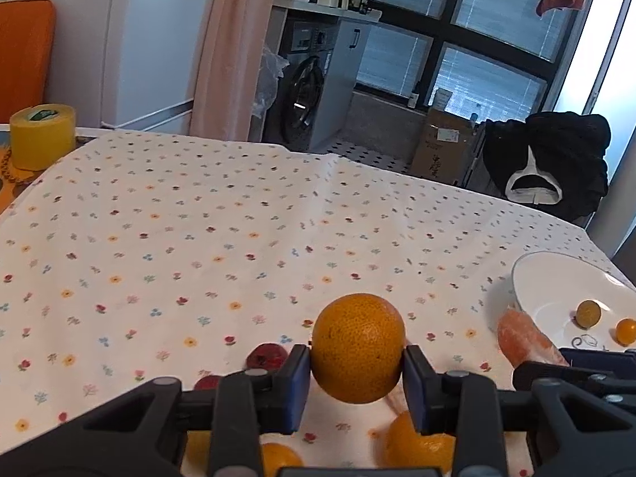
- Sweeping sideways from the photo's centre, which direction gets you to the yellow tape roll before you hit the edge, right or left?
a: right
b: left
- b: left
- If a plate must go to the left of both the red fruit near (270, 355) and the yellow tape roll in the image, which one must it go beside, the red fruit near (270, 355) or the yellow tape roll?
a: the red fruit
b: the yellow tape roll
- b: the yellow tape roll
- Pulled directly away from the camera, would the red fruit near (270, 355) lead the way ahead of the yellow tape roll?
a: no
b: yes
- a: no
